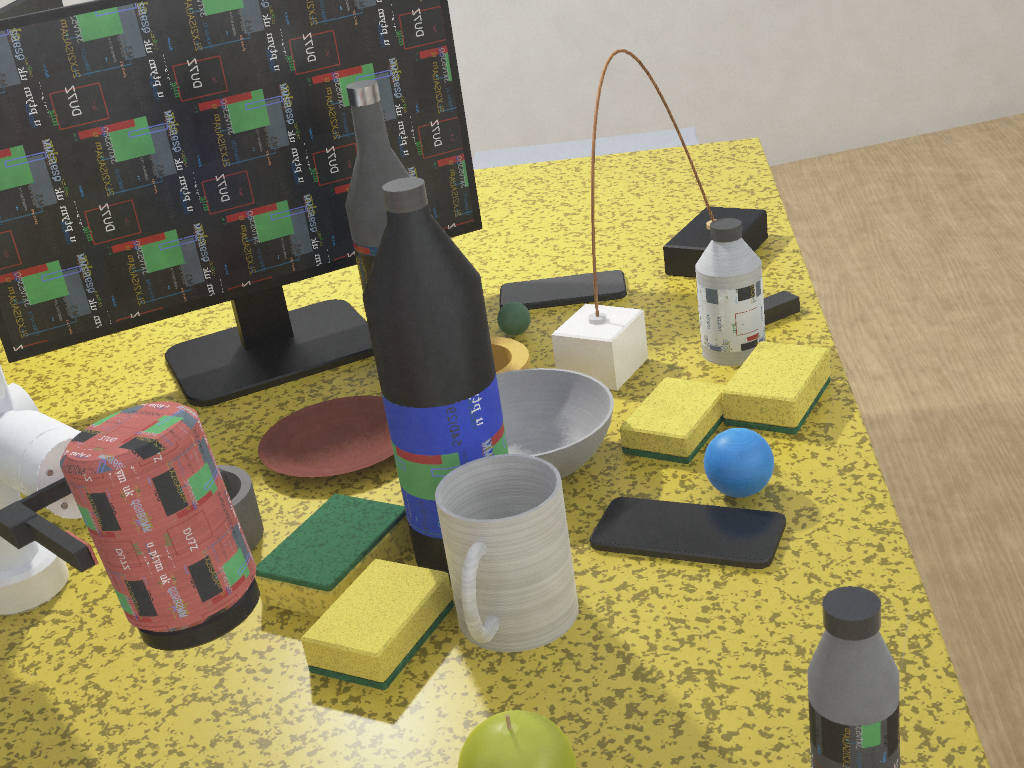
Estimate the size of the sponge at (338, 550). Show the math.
True size ≈ 12.3 cm
Opposite edges: (278, 606), (389, 504)
Size in pixels = √((389 − 278)² + (606 − 504)²) = 151 px
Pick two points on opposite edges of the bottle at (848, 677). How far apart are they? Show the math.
True size ≈ 4.7 cm
Opposite edges: (808, 677), (898, 677)
Size in pixels = 898 − 808 = 90 px
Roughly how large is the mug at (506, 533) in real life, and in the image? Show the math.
True size ≈ 14.2 cm
Opposite edges: (492, 456), (527, 649)
Size in pixels = √((527 − 492)² + (649 − 456)²) = 196 px
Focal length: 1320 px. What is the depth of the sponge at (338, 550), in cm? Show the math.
Depth = focal length × true size ÷ size in pixels = 1320 × 12.3 ÷ 151 = 107.5 cm
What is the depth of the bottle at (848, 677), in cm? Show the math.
Depth = focal length × true size ÷ size in pixels = 1320 × 4.7 ÷ 90 = 68.9 cm
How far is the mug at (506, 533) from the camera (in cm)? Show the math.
Depth = focal length × true size ÷ size in pixels = 1320 × 14.2 ÷ 196 = 95.6 cm
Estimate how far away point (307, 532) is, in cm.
106.3
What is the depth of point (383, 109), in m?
1.41
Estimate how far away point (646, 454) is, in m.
1.16
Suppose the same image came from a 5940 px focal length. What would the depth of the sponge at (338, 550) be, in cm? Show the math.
Depth = focal length × true size ÷ size in pixels = 5940 × 12.3 ÷ 151 = 483.9 cm
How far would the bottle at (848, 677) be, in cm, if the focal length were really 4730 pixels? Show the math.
Depth = focal length × true size ÷ size in pixels = 4730 × 4.7 ÷ 90 = 247.0 cm
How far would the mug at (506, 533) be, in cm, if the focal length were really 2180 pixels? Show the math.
Depth = focal length × true size ÷ size in pixels = 2180 × 14.2 ÷ 196 = 157.9 cm
